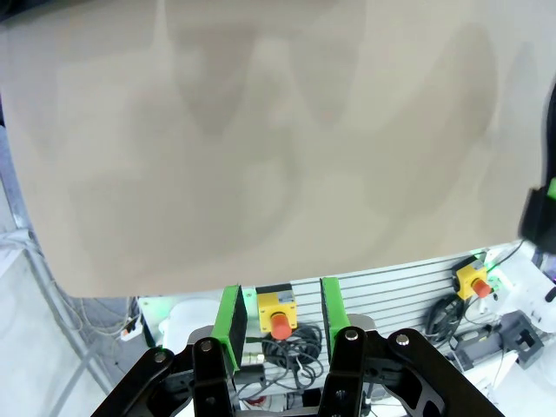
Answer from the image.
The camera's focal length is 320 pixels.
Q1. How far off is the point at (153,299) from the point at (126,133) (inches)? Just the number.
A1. 15.2

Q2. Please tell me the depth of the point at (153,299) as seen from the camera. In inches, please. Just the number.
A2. 23.4

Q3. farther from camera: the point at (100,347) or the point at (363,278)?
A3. point at (100,347)

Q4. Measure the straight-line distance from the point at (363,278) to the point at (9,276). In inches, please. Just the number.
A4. 62.7

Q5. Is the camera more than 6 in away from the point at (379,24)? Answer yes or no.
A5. yes

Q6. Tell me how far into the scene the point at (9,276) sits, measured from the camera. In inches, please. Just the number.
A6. 44.2

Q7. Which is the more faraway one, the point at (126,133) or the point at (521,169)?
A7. point at (521,169)

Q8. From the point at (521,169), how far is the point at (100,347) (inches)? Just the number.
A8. 89.5

